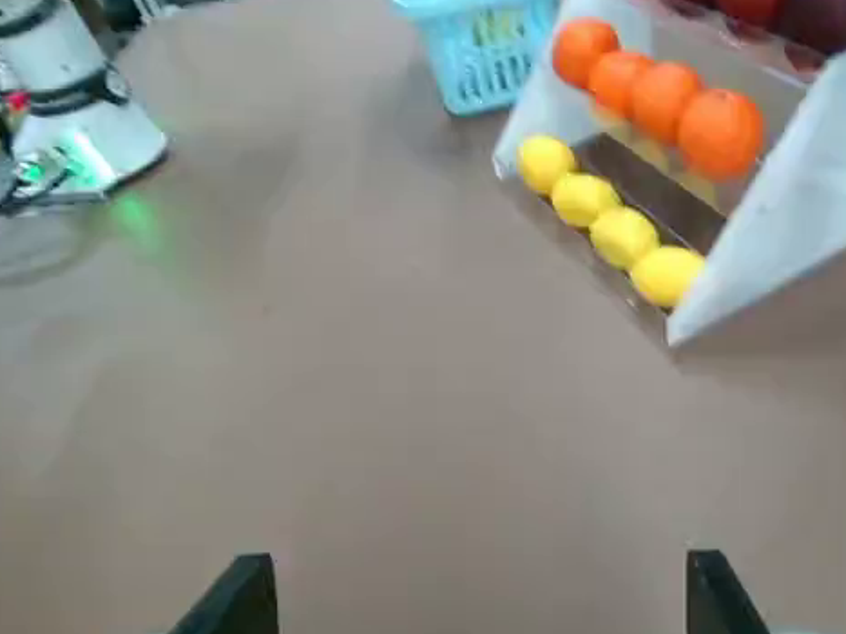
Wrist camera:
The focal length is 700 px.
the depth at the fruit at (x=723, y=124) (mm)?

596

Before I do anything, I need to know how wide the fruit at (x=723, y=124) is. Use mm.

72

